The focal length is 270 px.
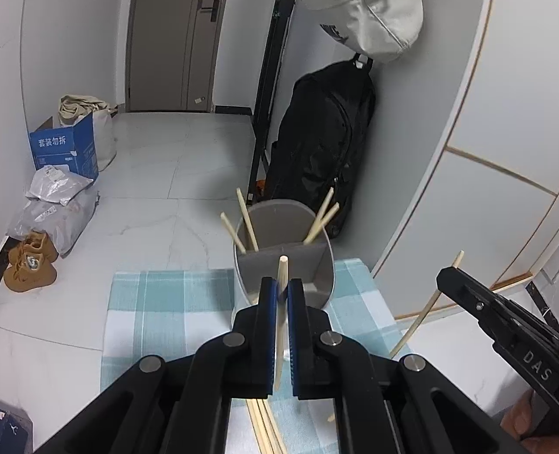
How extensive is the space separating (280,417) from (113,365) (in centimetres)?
21.9

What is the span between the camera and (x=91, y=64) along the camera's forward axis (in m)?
1.269

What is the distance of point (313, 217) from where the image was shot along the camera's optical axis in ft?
1.002

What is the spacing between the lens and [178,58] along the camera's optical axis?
1.889 meters

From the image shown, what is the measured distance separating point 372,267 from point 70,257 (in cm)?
105.0

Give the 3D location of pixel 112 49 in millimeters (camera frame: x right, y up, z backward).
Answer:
(-1395, 1470, -1537)

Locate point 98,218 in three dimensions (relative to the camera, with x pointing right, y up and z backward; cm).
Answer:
(-81.2, 3.3, -100.5)

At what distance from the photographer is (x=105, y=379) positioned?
24.2 cm

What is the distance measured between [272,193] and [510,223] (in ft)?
2.356

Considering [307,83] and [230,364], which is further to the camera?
[307,83]

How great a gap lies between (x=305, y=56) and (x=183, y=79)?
5.244 ft

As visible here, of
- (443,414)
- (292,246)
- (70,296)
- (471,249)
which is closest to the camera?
(443,414)

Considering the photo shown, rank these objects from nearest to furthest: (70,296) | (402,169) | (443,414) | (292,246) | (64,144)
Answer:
(443,414) < (292,246) < (402,169) < (70,296) < (64,144)

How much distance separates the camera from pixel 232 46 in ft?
6.305

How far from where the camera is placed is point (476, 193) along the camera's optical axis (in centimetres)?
44.8

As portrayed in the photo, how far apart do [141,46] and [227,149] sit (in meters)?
1.354

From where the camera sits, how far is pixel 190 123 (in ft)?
6.617

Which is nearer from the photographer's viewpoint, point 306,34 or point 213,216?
point 306,34

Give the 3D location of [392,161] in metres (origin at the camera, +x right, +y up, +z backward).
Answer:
(0.215, 0.124, -0.468)

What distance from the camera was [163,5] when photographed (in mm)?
1515

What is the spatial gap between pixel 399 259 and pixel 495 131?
13.30 inches

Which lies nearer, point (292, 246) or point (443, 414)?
point (443, 414)

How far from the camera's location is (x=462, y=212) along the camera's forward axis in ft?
1.561
